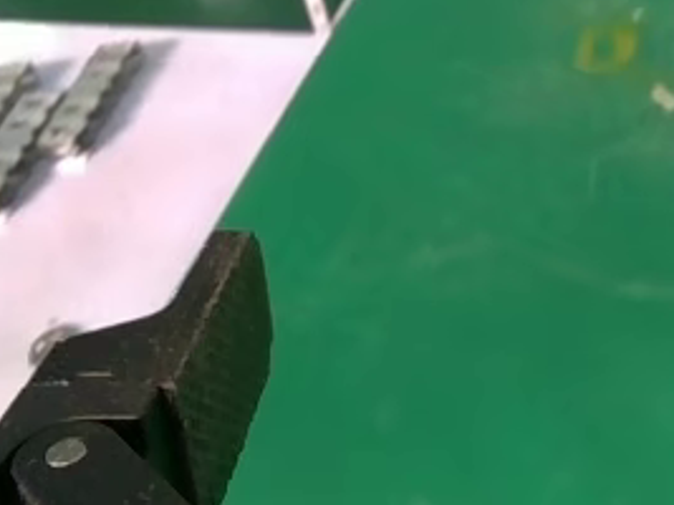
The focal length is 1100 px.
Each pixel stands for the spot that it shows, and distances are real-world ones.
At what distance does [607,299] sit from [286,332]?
141 mm

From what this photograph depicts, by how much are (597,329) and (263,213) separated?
0.589ft

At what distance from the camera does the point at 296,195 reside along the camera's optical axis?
0.555 metres

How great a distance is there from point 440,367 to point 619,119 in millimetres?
173

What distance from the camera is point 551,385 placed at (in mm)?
444

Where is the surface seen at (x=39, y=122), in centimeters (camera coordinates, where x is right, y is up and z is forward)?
(-20.4, 9.3, 81.5)

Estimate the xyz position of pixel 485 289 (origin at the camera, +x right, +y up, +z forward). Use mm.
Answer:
(67, -16, 487)

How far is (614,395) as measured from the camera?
43.3cm

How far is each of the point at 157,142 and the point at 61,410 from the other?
0.695m

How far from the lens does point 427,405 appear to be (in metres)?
0.452

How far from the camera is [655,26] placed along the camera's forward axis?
592mm

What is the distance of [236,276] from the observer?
0.144 m

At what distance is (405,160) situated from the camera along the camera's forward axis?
1.825ft

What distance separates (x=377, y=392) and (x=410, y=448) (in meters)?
0.031

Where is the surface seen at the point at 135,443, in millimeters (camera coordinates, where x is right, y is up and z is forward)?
(-20, -19, 120)

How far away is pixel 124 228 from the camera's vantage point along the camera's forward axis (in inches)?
29.32

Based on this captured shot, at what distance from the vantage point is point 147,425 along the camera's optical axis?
0.395ft

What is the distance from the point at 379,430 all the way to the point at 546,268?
0.349ft
